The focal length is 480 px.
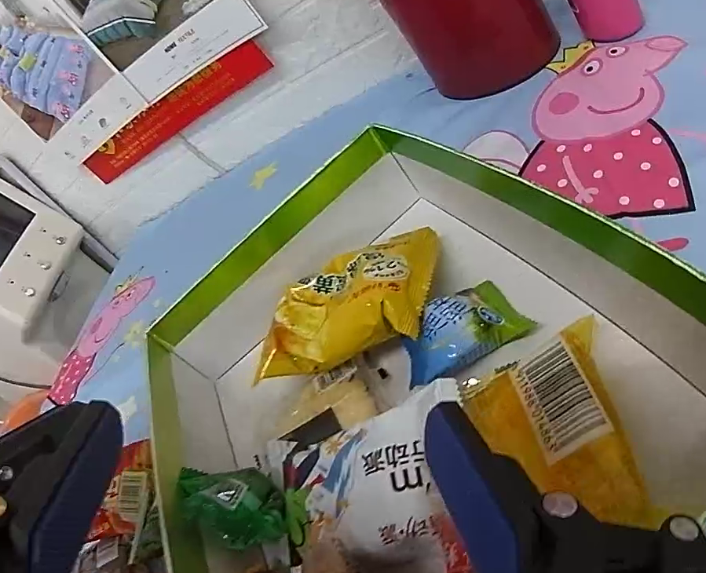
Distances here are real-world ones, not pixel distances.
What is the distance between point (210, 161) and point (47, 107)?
0.256 m

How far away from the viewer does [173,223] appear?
0.644 metres

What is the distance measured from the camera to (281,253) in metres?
0.315

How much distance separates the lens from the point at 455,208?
0.953 feet

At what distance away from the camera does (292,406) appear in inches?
10.28

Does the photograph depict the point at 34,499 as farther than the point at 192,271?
No

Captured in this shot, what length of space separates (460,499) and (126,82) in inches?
23.67

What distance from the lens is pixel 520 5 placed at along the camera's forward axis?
1.093ft

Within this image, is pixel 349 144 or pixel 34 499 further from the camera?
pixel 349 144

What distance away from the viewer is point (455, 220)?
0.998ft

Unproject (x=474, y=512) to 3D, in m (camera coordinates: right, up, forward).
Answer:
(0.026, -0.044, 0.086)

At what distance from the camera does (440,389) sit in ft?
0.644

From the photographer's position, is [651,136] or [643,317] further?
[651,136]

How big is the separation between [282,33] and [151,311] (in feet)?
1.139

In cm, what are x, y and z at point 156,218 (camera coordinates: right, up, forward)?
(-30.7, 10.8, 71.0)

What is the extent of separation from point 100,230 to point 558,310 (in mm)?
770

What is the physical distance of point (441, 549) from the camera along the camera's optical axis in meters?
0.152

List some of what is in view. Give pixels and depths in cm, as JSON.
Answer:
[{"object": "green wrapped sweet", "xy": [230, 500], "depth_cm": 19.3}, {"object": "white pouch", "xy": [387, 480], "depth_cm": 17.4}]
